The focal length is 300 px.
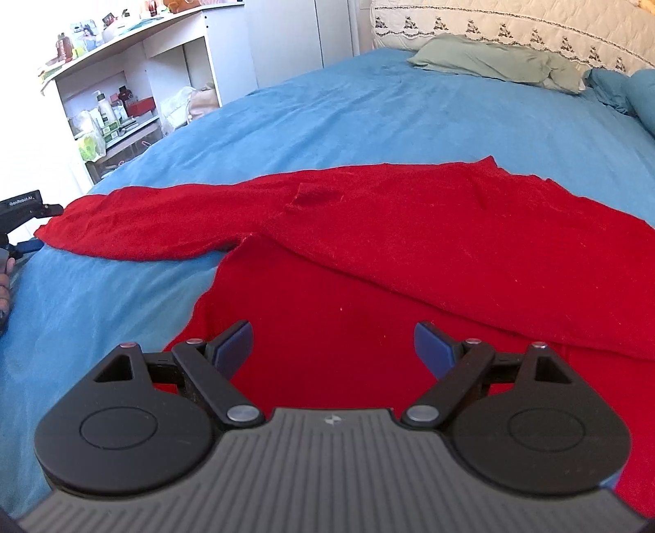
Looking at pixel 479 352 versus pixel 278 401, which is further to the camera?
pixel 278 401

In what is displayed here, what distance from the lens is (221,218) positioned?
28.3cm

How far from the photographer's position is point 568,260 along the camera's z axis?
218mm

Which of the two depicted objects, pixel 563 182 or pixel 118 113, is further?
pixel 118 113

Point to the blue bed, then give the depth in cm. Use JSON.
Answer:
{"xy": [368, 110], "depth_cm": 55.1}

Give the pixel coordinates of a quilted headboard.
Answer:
[532, 29]

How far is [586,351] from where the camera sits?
15.4cm

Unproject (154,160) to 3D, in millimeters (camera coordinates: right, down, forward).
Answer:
(-303, -169, 430)

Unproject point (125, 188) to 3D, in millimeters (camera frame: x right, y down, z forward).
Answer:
(-298, -102, 350)

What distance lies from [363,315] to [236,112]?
22.16 inches

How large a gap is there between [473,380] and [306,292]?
0.164 m

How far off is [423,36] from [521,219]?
4.467ft

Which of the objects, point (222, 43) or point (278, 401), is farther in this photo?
point (222, 43)

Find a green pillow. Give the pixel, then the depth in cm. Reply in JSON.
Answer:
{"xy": [491, 61], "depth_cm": 78.7}

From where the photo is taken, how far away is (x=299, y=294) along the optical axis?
22.2cm

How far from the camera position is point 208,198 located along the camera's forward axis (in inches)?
12.07

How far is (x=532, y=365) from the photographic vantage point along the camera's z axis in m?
0.072

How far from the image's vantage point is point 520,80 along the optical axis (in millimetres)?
755

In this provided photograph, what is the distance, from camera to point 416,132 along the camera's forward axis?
46.2cm

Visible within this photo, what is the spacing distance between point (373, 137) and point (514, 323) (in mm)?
358
